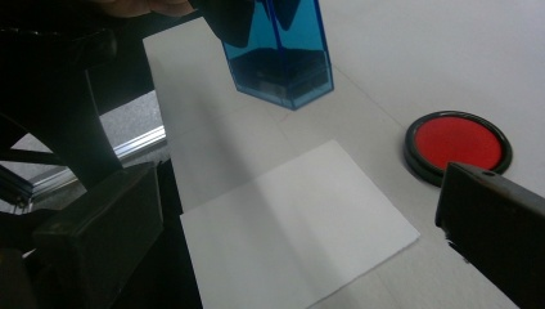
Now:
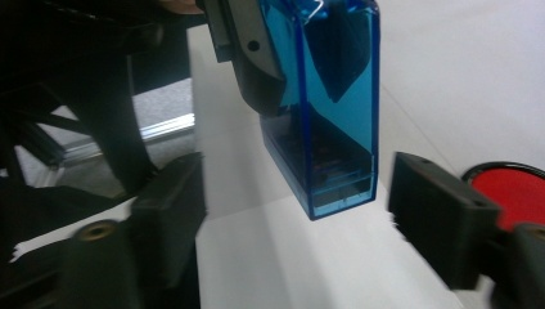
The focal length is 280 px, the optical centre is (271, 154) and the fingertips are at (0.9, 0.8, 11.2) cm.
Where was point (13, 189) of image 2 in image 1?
out of view
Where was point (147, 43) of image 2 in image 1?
[102, 54]
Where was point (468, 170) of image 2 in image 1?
[412, 124]
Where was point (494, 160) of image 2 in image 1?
[432, 112]
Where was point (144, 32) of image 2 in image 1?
[99, 44]
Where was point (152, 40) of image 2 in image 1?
[107, 51]
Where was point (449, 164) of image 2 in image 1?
[397, 122]
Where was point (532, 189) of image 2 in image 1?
[463, 132]
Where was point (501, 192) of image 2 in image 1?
[439, 137]
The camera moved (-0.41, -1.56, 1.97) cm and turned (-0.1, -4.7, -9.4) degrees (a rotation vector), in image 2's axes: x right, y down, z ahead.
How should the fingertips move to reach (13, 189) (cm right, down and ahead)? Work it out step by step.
In image 1: out of view, so can't triangulate
Estimated depth ≈ 24.1 cm
Right of the camera ≈ -22.4 cm
Down from the camera ≈ 3.1 cm
From the fingertips = (right, down, depth) - fingertips = (-22.4, 3.1, 24.1) - (0.9, 0.8, 11.2) = (-23.3, 2.3, 12.9) cm
Between the fingers? no
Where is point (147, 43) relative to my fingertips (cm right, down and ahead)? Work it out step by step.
In image 1: (102, 54)
Lens distortion: small
Corrected for the turn = (102, 54) rotated by (0.1, 4.7, 9.4) degrees = (149, 34)
Parallax in y = 34 - 43 = -9 px, too small to triangulate
Estimated depth ≈ 29.7 cm
Right of the camera ≈ -13.3 cm
Down from the camera ≈ -11.9 cm
From the fingertips = (right, down, depth) - fingertips = (-13.3, -11.9, 29.7) - (0.9, 0.8, 11.2) = (-14.2, -12.7, 18.5) cm
Between the fingers? no
